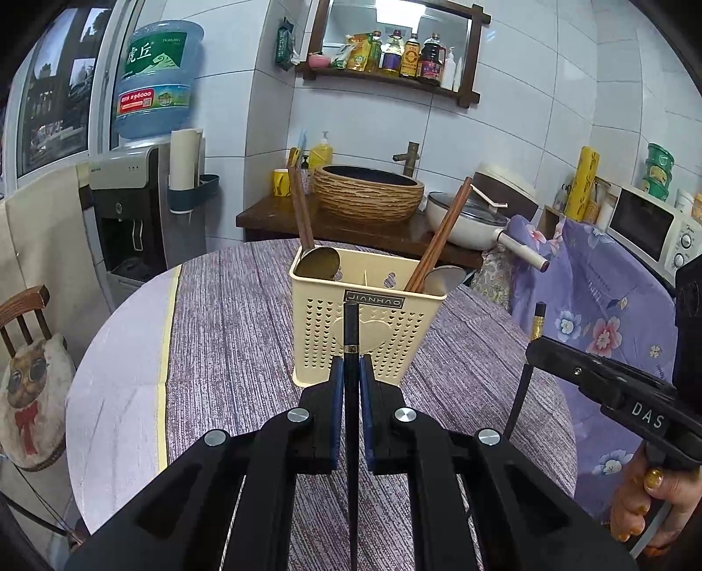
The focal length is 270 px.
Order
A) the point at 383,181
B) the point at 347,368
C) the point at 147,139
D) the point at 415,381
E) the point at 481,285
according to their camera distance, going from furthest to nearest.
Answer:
the point at 383,181 > the point at 481,285 > the point at 147,139 > the point at 415,381 > the point at 347,368

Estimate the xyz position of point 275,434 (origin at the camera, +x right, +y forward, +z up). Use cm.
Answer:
(-2.3, 7.0, -4.1)

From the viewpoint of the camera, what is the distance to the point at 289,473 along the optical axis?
5.9cm

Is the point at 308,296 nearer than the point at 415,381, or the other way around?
the point at 308,296

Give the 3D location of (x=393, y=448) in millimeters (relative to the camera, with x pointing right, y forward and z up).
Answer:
(12, 66, -43)

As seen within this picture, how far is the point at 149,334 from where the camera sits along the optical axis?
0.32 metres

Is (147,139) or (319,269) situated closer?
(319,269)

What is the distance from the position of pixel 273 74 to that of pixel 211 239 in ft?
2.13

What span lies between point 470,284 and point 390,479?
724 mm

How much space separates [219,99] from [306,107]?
0.45 metres

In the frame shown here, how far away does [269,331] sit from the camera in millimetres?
376

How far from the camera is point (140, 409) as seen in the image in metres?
0.22

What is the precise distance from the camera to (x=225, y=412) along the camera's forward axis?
0.26 m

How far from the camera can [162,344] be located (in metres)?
0.31

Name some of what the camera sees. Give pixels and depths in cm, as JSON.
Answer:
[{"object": "purple woven tablecloth", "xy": [228, 352], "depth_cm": 32.9}, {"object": "cream perforated plastic utensil holder", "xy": [367, 334], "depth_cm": 25.5}]

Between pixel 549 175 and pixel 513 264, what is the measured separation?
712mm

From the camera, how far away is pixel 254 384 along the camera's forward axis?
297 mm

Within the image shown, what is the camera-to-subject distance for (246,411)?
264 mm
